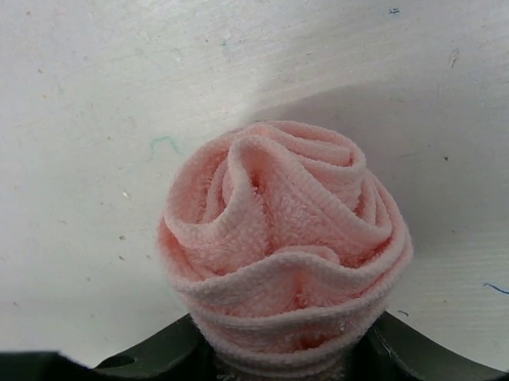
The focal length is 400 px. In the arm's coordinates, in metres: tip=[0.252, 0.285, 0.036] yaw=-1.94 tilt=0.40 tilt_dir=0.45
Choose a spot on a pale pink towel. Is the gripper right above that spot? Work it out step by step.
Pale pink towel: at (283, 222)
Spot straight below the gripper: (312, 245)
Offset right in the image ≈ 0.008 m, ignoring height (the point only appears left of the landing spot because of the viewpoint)
Offset up in the image ≈ 0.050 m
Image right, in the arm's axes = (cos(yaw), sin(yaw)) = (cos(-1.94), sin(-1.94)) = (-0.361, -0.933)
Image up, in the arm's axes = (-sin(yaw), cos(yaw)) = (0.933, -0.361)
Move = offset right × image right + offset up × image up = 0.008 × (-0.361, -0.933) + 0.050 × (0.933, -0.361) = (0.044, -0.026) m
New position = tip + move = (0.252, 0.285) + (0.044, -0.026) = (0.296, 0.259) m
Distance to move = √(0.044² + (-0.026)²) = 0.051 m
Lined up (within 0.02 m)? 0.051 ≥ 0.02, so no
